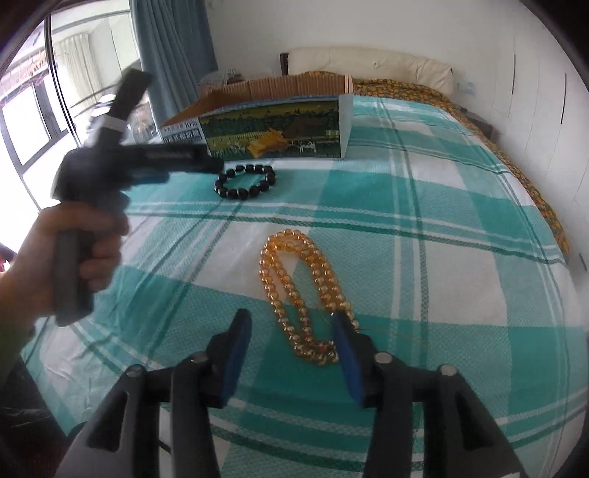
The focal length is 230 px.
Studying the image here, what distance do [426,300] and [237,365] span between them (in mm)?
128

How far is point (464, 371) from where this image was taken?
9.6 cm

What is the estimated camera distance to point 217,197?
9.72 inches

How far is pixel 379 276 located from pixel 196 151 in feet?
0.553

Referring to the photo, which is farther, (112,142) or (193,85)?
(193,85)

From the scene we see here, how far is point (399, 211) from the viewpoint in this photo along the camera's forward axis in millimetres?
193

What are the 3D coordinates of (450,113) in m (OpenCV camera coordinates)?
(1.350, -1.193, 1.260)

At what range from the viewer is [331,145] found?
25.3 centimetres

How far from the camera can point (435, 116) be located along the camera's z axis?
400mm

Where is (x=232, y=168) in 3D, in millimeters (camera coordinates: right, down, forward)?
(-80, -119, 290)

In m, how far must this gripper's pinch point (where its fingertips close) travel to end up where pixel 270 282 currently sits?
0.040

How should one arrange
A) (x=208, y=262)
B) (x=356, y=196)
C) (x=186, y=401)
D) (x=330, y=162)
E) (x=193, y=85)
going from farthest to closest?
1. (x=193, y=85)
2. (x=330, y=162)
3. (x=356, y=196)
4. (x=208, y=262)
5. (x=186, y=401)

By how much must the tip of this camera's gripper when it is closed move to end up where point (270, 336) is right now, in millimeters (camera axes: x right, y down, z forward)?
(-13, 15, 7)

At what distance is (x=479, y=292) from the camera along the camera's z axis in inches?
5.02

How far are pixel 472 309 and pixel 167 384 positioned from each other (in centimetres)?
18.7

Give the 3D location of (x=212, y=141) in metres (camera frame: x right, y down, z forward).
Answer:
(-0.109, -0.159, 0.277)

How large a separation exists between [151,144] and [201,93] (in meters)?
2.277

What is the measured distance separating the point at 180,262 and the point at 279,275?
0.095 metres

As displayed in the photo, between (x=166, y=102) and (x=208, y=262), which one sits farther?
(x=166, y=102)

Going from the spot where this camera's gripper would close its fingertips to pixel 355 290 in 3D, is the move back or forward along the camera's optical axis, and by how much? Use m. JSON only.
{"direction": "forward", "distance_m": 0.020}

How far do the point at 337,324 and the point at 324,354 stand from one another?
1.14 inches

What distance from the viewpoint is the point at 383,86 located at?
1.463 metres

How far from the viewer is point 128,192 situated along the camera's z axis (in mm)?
318

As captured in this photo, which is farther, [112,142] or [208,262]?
[208,262]

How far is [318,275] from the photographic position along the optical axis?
0.523 feet

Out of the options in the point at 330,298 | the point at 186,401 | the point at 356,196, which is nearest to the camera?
the point at 186,401

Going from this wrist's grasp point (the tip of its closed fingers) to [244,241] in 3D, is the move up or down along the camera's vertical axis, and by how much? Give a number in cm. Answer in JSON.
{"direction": "up", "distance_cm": 4.8}
